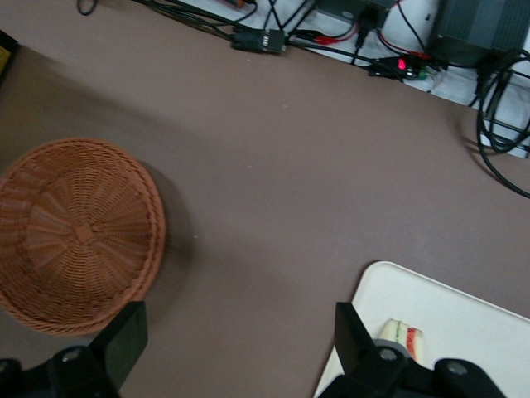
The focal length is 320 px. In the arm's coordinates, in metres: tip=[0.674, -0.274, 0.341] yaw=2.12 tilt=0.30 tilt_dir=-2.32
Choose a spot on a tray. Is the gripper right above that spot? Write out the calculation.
Tray: at (464, 315)
Where the gripper would land: (277, 263)
Offset right in the picture: about 0.275 m
Offset up in the picture: about -0.078 m
Picture right, in the arm's axes = (cos(yaw), sin(yaw)) = (cos(2.12), sin(2.12)) = (-0.522, 0.853)
Picture up, in the arm's axes = (-sin(yaw), cos(yaw)) = (-0.853, -0.522)
Move = offset right * picture right + offset up * picture up = 0.275 * (-0.522, 0.853) + (-0.078) * (-0.853, -0.522) = (-0.077, 0.275) m
Goal = tip + move = (0.674, -0.274) + (-0.077, 0.275) = (0.597, 0.001) m
Length of the move = sqrt((-0.077)^2 + 0.275^2) = 0.286 m
Lined up (within 0.02 m)? 0.286 >= 0.02, so no
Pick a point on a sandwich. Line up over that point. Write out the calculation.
Sandwich: at (403, 336)
Where the gripper would land: (277, 263)
Offset right in the picture: about 0.182 m
Offset up in the picture: about -0.105 m
Picture right, in the arm's axes = (cos(yaw), sin(yaw)) = (cos(2.12), sin(2.12)) = (-0.522, 0.853)
Picture up, in the arm's axes = (-sin(yaw), cos(yaw)) = (-0.853, -0.522)
Move = offset right * picture right + offset up * picture up = 0.182 * (-0.522, 0.853) + (-0.105) * (-0.853, -0.522) = (-0.005, 0.210) m
Goal = tip + move = (0.674, -0.274) + (-0.005, 0.210) = (0.669, -0.064) m
Length of the move = sqrt((-0.005)^2 + 0.210^2) = 0.210 m
Lined up to begin with (within 0.02 m)? 0.210 >= 0.02, so no
